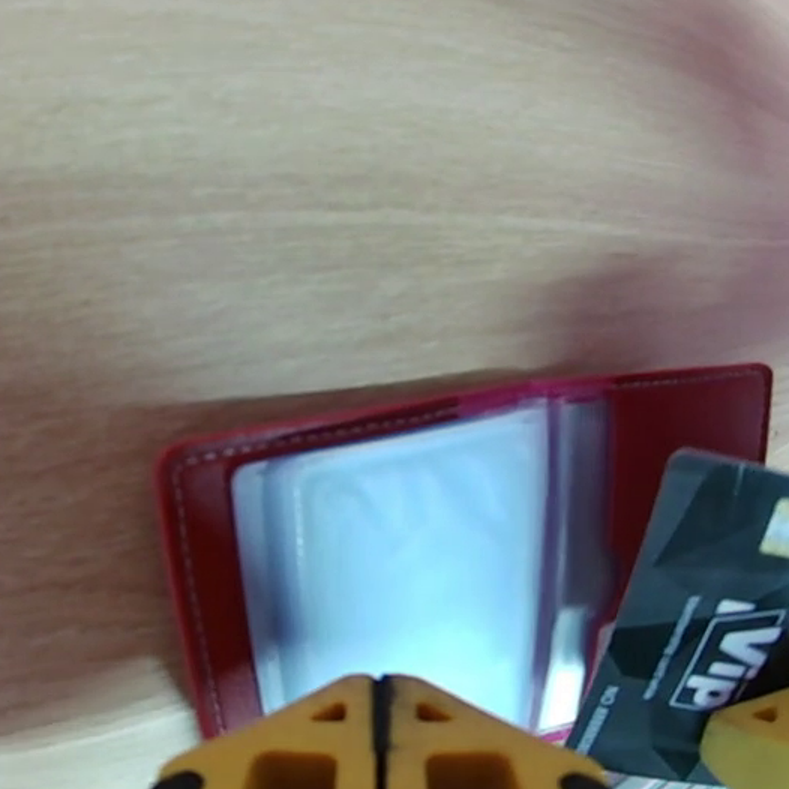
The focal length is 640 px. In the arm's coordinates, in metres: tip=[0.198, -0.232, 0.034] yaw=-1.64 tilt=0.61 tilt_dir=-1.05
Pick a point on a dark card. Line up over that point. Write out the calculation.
Dark card: at (725, 597)
Spot straight below the gripper: (312, 632)
Error right in the image ≈ 0.064 m
Error up in the image ≈ 0.007 m
Image right, in the arm's axes = (cos(yaw), sin(yaw)) = (cos(-1.64), sin(-1.64)) = (-0.069, -0.998)
Image up, in the arm's axes = (-sin(yaw), cos(yaw)) = (0.998, -0.069)
Move = error right × image right + error up × image up = 0.064 × (-0.069, -0.998) + 0.007 × (0.998, -0.069) = (0.003, -0.064) m
Target = tip + move = (0.198, -0.232) + (0.003, -0.064) = (0.201, -0.296) m
Length of the move = √(0.003² + (-0.064)²) = 0.064 m
Already lined up (within 0.02 m)? 0.064 ≥ 0.02, so no
